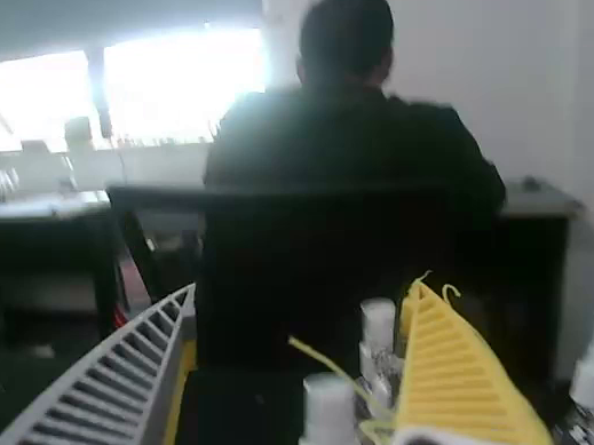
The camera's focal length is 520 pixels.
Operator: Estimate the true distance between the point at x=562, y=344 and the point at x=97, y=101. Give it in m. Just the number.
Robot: 2.03
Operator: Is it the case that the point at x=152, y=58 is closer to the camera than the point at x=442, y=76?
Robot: no
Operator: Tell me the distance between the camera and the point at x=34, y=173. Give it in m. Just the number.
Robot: 2.25
